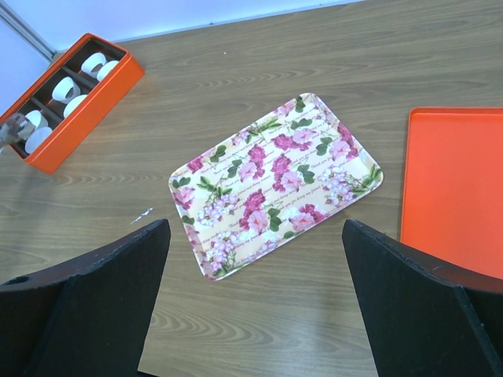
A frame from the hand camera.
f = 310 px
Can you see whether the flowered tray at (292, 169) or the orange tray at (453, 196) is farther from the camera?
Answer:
flowered tray
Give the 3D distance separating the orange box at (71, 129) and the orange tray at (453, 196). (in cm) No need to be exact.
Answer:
71
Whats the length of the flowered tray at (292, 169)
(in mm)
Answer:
296
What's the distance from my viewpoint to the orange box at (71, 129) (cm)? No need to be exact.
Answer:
64
